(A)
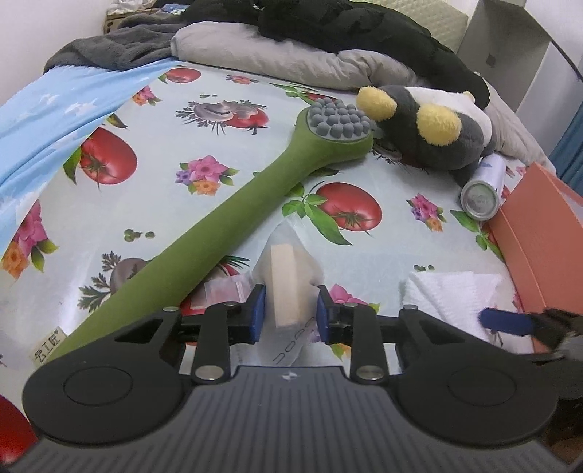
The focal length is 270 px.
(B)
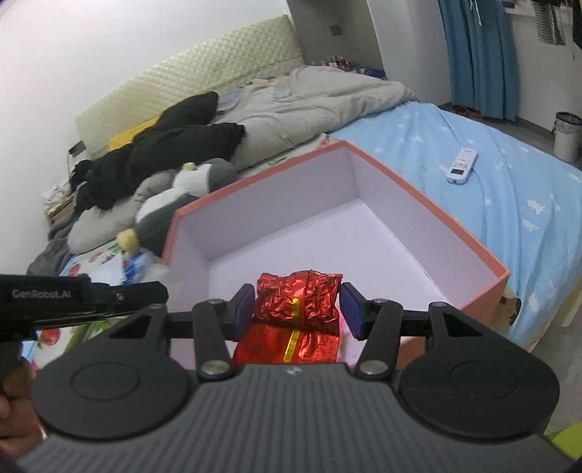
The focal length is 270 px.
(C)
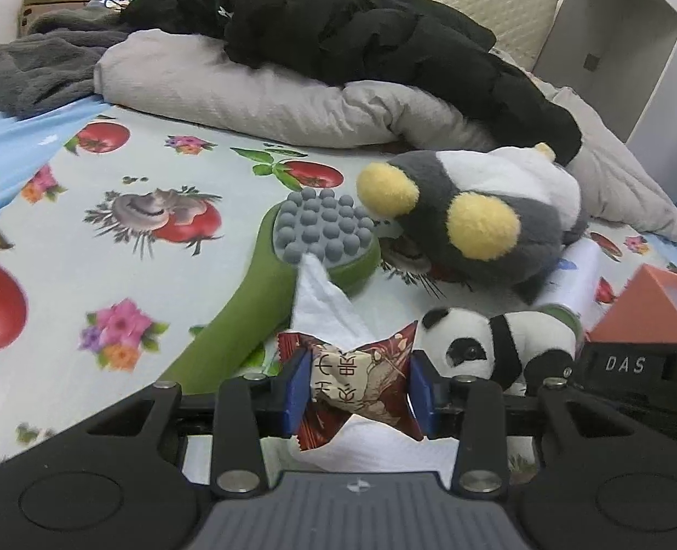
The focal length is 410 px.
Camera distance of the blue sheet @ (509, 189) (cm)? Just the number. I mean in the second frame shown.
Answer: 35.9
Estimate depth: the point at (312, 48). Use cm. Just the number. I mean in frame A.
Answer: 49.2
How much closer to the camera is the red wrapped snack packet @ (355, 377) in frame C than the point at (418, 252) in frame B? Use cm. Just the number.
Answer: 16.8
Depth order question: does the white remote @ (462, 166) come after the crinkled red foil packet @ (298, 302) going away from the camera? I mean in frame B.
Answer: yes
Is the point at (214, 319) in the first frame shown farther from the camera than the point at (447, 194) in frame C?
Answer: no
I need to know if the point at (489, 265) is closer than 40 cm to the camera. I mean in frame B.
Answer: yes
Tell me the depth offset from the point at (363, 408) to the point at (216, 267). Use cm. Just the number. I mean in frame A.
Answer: 14.1
